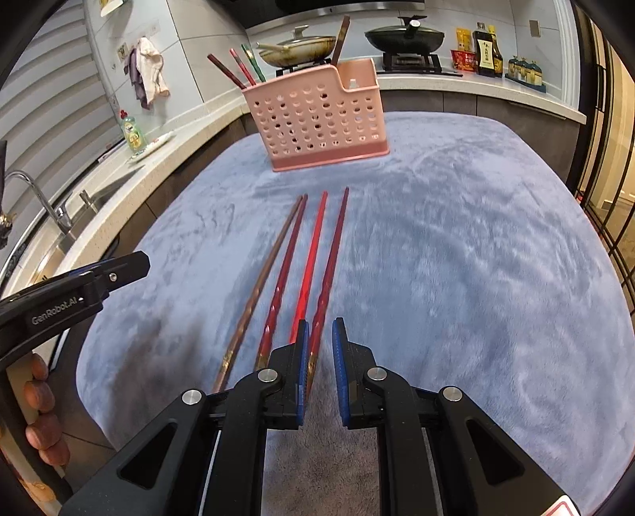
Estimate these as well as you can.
So how far away from us is the bright red chopstick at pixel (311,254) in this picture (millimetres)? Tell me briefly.
=> About 225 mm.
I want to know how far the brown chopstick at pixel (259,285) is from the blue-grey cloth at pixel (456,258). In millimetres, please. Tell me briefly.
=> Close to 174 mm.
please estimate depth for the blue-grey cloth at pixel (456,258)
In millimetres, please. Tell me briefly.
=> It's about 184 mm away.
How far off is the brown chopstick at pixel (259,285) from whoever took this picture (millimetres)? Tell me briefly.
=> Estimated at 216 mm.
How far is the spot at (307,89) from where the picture was taken (millimetres)? Tell me briefly.
=> Maybe 259 mm.
depth from camera for the spot at (519,285)
In millimetres, please. Tell me briefly.
=> Around 150 mm.
